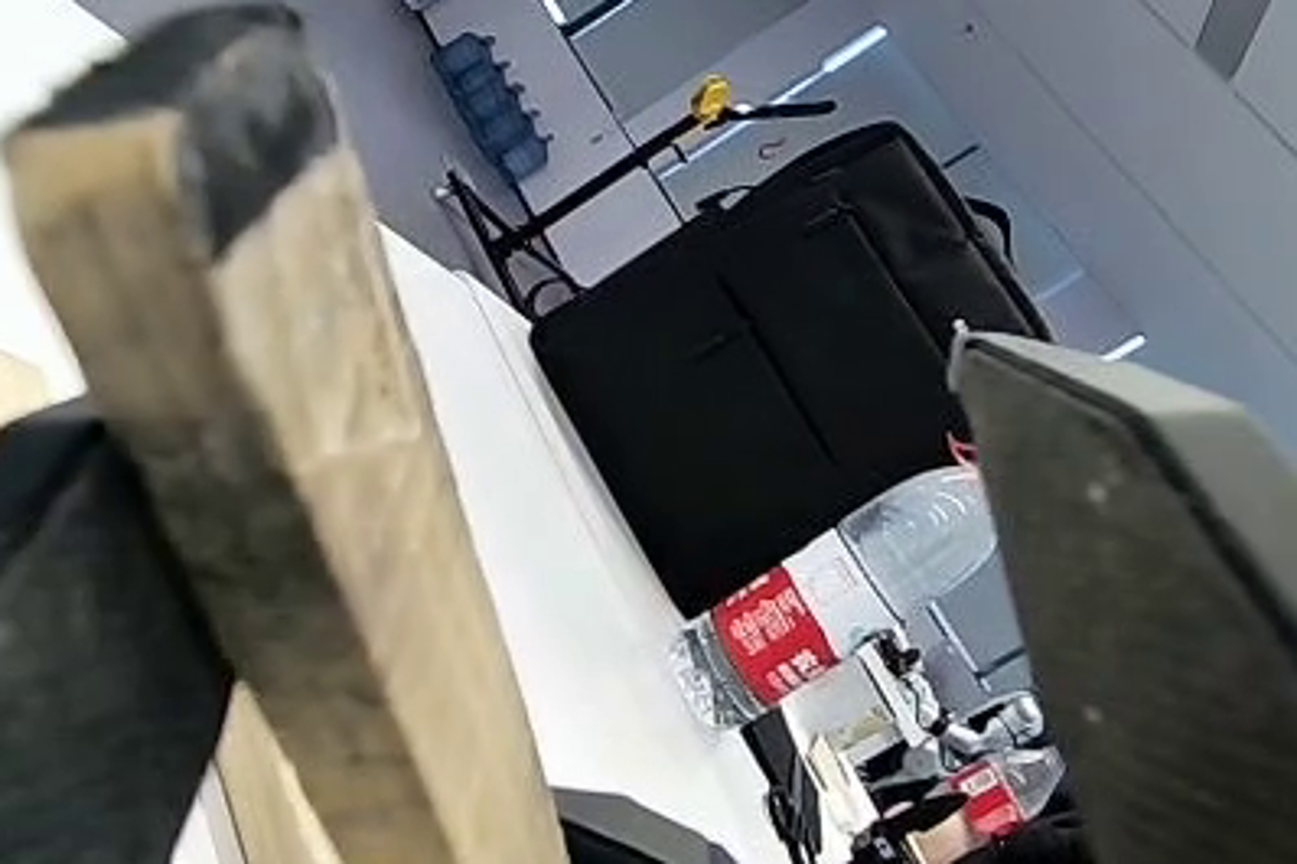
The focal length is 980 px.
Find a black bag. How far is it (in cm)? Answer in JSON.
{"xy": [751, 386], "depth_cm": 86.8}
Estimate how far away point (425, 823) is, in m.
0.09
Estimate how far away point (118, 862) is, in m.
0.06
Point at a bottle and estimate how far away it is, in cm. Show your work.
Position in the image: (910, 542)
Opposite edges: (805, 547), (866, 640)
Apparent size = √((866 - 805)² + (640 - 547)²) = 111 px
Physical size ≈ 7.7 cm
Distance = focal length × physical size / apparent size = 980 × 7.7 / 111 = 68.0 cm
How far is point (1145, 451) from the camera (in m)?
0.06
